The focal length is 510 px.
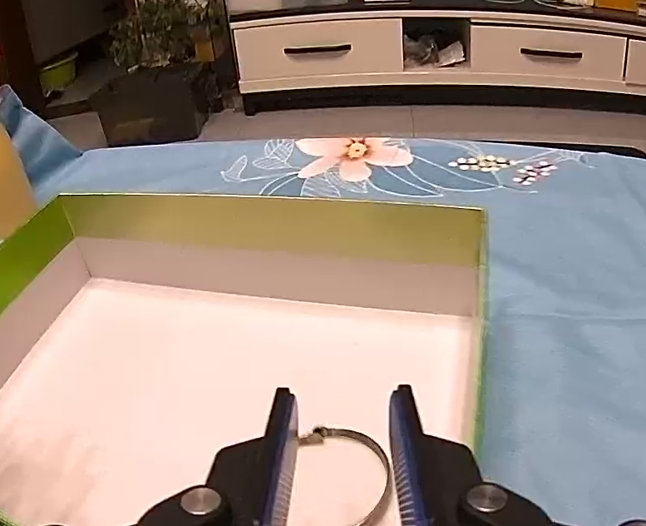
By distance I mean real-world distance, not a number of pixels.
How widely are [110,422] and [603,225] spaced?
1.187 ft

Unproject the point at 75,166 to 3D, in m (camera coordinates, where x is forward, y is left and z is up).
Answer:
(0.536, 0.287, 0.111)

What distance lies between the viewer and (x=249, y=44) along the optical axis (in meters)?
1.702

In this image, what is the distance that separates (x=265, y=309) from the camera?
1.008 ft

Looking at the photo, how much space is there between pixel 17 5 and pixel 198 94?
150.7 centimetres

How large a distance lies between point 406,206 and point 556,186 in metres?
0.220

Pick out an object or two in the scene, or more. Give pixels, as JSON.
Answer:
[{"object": "thin metal ring", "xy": [354, 493]}]

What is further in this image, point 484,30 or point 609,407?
point 484,30

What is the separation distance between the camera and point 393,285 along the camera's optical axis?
28.4cm

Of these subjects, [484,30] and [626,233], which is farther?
[484,30]

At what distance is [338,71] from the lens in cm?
173.1

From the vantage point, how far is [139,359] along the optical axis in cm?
28.5

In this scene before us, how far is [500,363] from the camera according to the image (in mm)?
257

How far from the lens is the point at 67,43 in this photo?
2901 mm

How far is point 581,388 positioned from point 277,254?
18.3 cm

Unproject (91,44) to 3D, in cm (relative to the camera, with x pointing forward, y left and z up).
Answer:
(316.8, 167.5, 156.2)

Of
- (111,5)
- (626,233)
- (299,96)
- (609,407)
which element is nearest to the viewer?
(609,407)

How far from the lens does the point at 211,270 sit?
0.314 m
